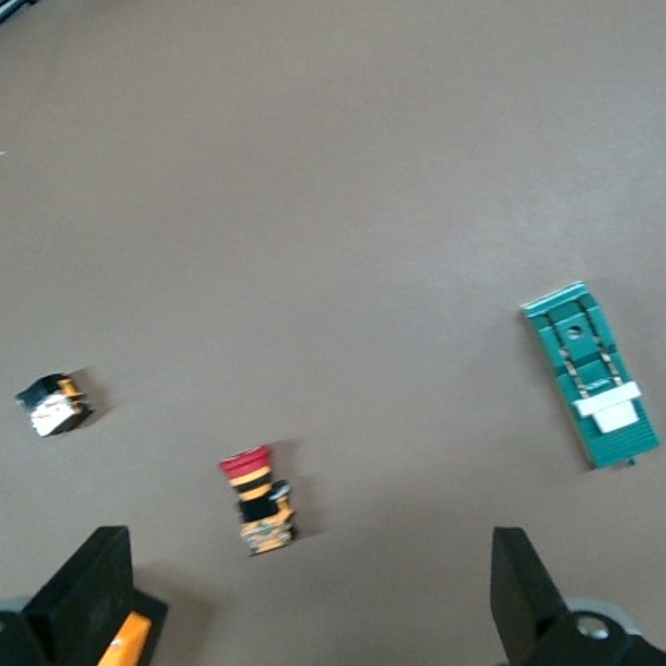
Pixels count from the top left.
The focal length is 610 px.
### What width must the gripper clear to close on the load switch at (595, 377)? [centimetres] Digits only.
4.4

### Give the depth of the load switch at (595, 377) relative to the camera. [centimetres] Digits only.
40.0

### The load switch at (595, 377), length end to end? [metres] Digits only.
0.125

